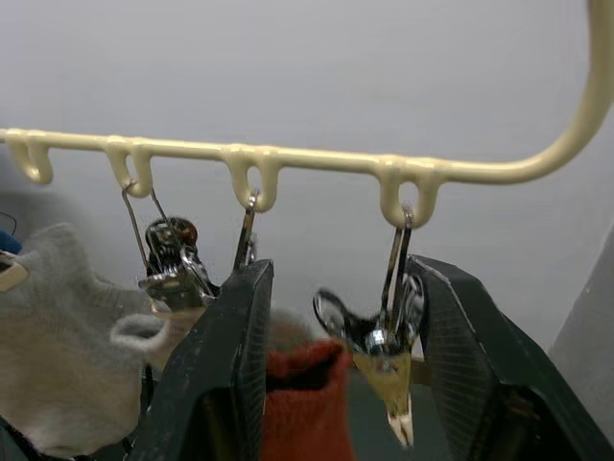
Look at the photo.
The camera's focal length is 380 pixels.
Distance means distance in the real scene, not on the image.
Please estimate how far the spot at pixel x=253, y=325 lies from the spot at pixel x=199, y=346.
Just about 13 millimetres.
The spot at pixel x=585, y=278 closer than 1000 millimetres to the lens?
yes
Along the camera's depth axis, how much farther is the spot at pixel x=184, y=251 than the spot at pixel x=199, y=346?
54 millimetres behind.
Find the distance between the spot at pixel x=186, y=355 and the camera.
It's about 66 millimetres away.
Let me know the depth of the spot at pixel x=497, y=325.
Maybe 69 millimetres.
Distance from the spot at pixel x=507, y=363 to the spot at pixel x=497, y=325?
The distance is about 8 millimetres.
i need the depth for the spot at pixel x=253, y=325
77 millimetres from the camera.
